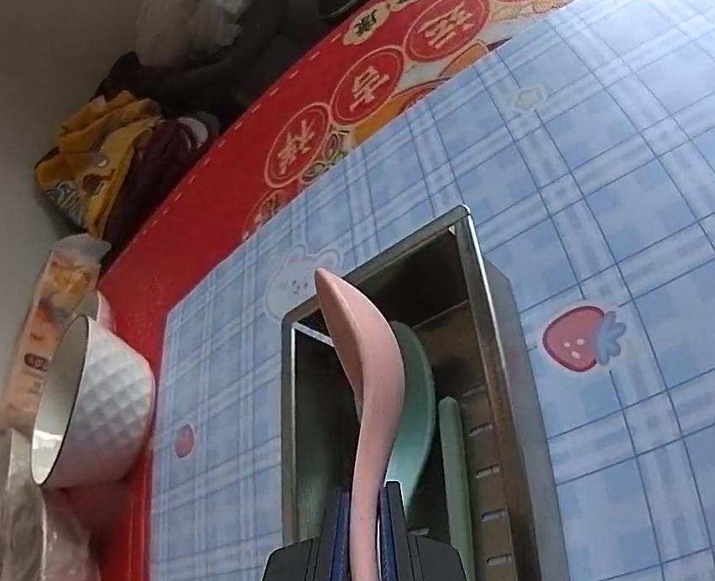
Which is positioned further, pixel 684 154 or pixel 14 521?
pixel 14 521

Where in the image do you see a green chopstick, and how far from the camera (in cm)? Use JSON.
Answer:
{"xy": [455, 479], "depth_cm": 17.5}

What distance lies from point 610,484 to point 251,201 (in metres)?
0.34

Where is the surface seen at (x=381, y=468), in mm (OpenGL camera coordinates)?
(5, -40, -114)

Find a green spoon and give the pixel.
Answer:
[413,404]

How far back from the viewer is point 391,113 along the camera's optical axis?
1.026ft

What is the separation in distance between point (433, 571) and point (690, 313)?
11.9cm

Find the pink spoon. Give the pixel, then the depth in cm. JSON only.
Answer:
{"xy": [371, 429], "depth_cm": 12.0}

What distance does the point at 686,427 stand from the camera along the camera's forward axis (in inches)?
5.03

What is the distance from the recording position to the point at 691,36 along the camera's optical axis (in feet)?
0.58

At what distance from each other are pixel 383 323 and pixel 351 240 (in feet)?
0.49

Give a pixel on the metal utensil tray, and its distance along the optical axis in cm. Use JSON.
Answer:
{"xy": [505, 362], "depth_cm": 14.2}

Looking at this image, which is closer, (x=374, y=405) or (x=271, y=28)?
(x=374, y=405)

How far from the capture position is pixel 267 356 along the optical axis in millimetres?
296

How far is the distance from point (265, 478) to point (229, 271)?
0.571ft

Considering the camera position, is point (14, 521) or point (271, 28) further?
point (271, 28)

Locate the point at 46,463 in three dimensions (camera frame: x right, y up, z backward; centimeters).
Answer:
(-27.5, -14.0, -37.7)

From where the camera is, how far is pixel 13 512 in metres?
0.38

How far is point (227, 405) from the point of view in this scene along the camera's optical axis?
0.31 metres

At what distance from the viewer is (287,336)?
0.22m

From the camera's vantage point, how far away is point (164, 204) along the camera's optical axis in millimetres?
588
